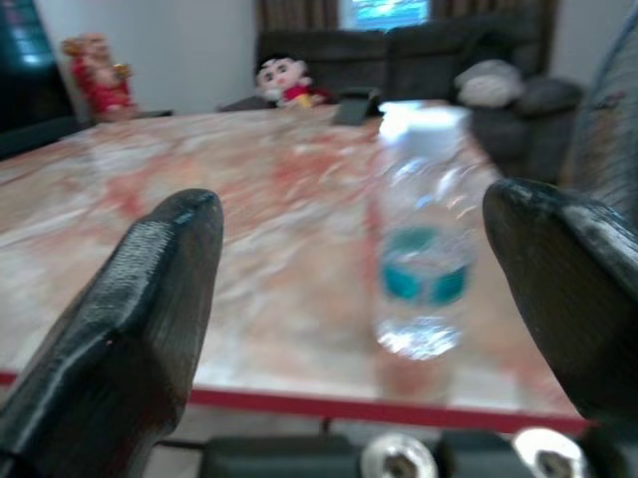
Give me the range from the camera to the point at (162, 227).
Close to 0.069 meters.
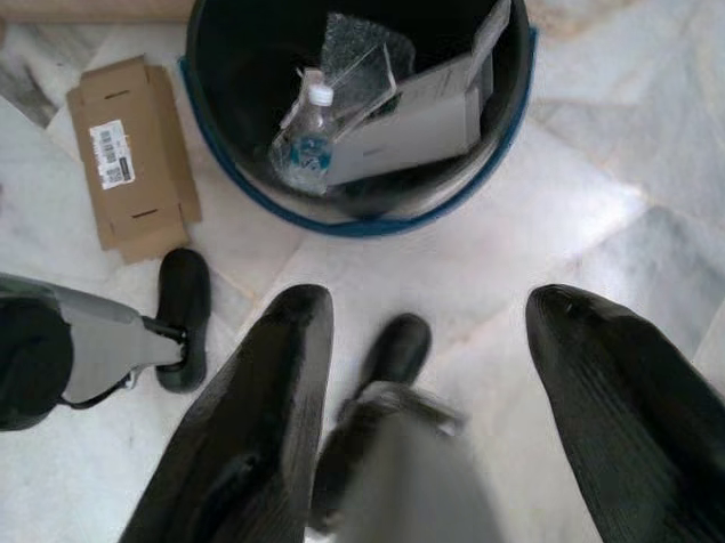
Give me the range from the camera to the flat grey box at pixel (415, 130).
Close to 0.483 meters.
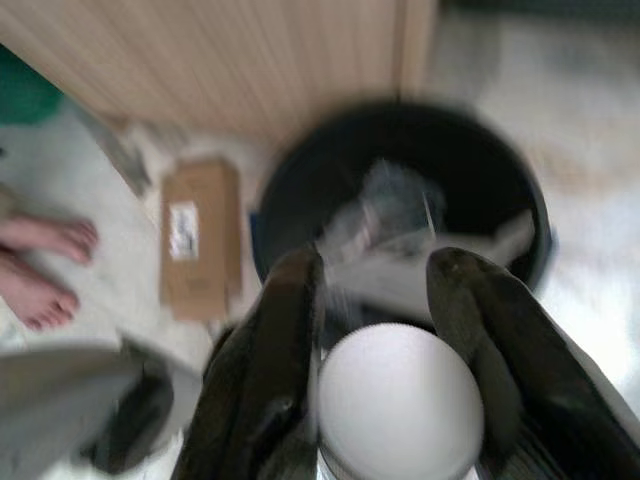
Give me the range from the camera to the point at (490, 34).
Close to 0.800 meters.
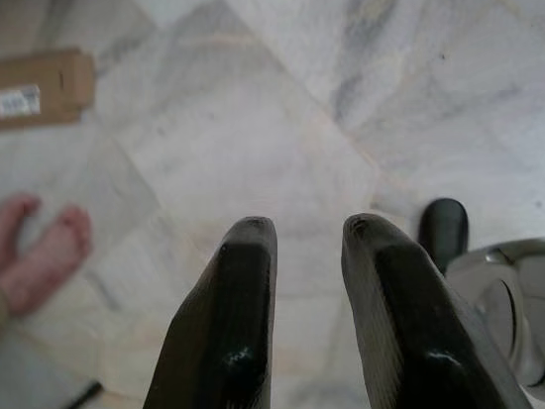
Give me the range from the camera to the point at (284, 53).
Close to 0.680 meters.
